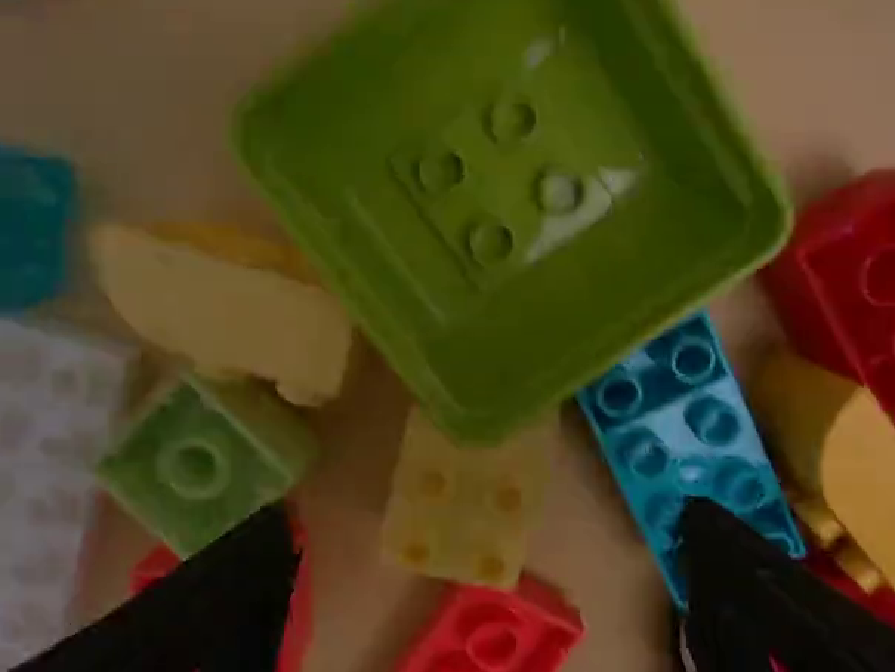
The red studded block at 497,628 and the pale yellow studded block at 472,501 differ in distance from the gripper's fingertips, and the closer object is the pale yellow studded block.
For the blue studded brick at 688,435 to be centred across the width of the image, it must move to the left.
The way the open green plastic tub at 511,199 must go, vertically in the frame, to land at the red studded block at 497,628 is down.
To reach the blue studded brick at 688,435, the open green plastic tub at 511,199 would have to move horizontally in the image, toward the right.
